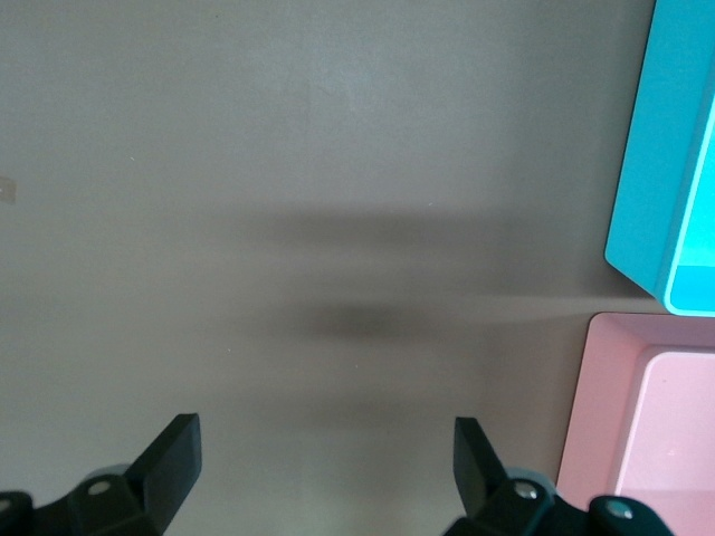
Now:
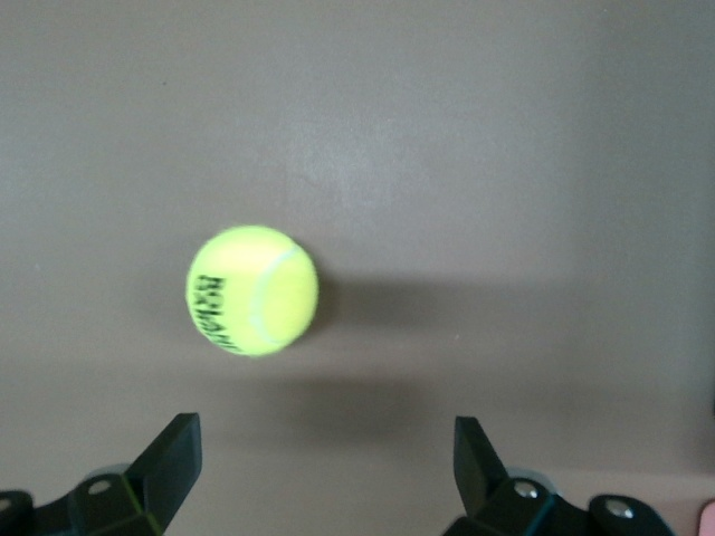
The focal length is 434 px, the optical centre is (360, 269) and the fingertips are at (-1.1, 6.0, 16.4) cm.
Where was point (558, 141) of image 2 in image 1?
[503, 58]
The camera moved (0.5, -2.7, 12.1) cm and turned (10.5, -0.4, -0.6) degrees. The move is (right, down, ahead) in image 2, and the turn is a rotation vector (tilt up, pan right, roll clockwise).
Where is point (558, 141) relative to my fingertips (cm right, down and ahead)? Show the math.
Match in image 1: (503, 58)
Lens distortion: small
With the camera's turn undone = (503, 58) rotated by (-10.5, 0.4, 0.6) degrees = (498, 150)
Disparity in x = 498 - 558 = -60 px
Pixels from centre = 498 - 360 = 138 px
Depth = (focal length × move right - pixels from centre × move ahead) / disparity = (434 × 0.5 - 138 × 12.1) / (-60) = (217 - 1669.8) / (-60) = -1452.8 / (-60) = 24.2 cm
Right of the camera = (x - centre x) × depth / focal length = (558 - 360) × 24.2 / 434 = 11.0 cm
Down from the camera = (y - centre y) × depth / focal length = (141 - 269) × 24.2 / 434 = -7.1 cm
From the fingertips = (right, down, depth) - fingertips = (11.0, -7.1, 24.2) - (-1.1, 6.0, 16.4) = (12.1, -13.1, 7.8) cm
Would the fingertips close on that exact spot? no
